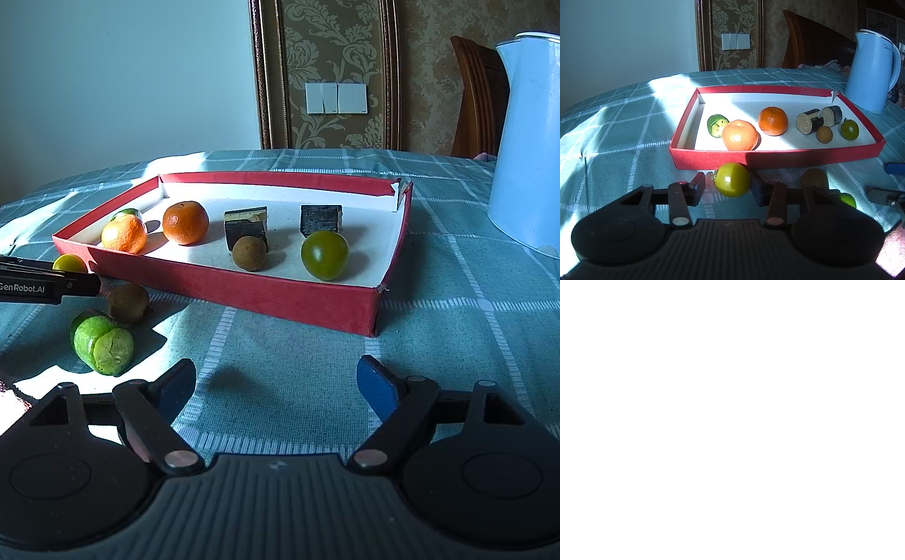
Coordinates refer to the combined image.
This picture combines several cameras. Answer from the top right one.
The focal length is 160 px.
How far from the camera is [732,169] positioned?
14.2 centimetres

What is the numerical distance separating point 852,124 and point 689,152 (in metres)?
0.24

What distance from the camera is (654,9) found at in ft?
1.64

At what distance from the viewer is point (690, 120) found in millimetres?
251

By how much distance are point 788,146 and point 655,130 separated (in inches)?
8.21

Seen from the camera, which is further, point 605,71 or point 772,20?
point 772,20

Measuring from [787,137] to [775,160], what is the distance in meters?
0.08

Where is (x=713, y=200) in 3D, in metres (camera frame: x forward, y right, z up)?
(0.151, -0.015, -0.064)

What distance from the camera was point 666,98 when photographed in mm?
359

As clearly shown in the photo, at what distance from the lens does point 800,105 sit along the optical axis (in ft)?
1.01

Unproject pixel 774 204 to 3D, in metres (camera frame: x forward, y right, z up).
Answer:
(0.074, 0.024, -0.034)

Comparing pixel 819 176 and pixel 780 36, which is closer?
pixel 819 176

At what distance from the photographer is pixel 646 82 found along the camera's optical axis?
480mm

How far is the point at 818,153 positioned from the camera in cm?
16.0

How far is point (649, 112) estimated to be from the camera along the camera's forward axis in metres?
0.31

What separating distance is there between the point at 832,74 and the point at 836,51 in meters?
0.95

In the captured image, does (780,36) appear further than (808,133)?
Yes
